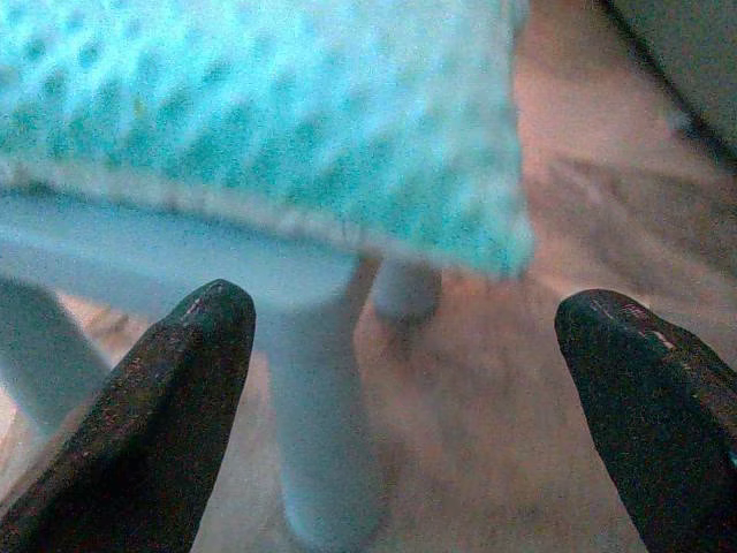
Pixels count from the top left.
what depth is the spot at pixel 424,242 at
I need it in cm. 16.1 centimeters
Which of these is closer to the viewer: the spot at pixel 287,182 or the spot at pixel 529,442? the spot at pixel 287,182
how much behind the spot at pixel 427,356 is the spot at pixel 583,188
I need it in cm. 24.6 centimeters
I want to know how far the spot at pixel 217,323 is from the camera. I need it in cm. 8.1 centimeters
Depth to the spot at pixel 432,414, please. I need it in cm. 47.3 centimeters
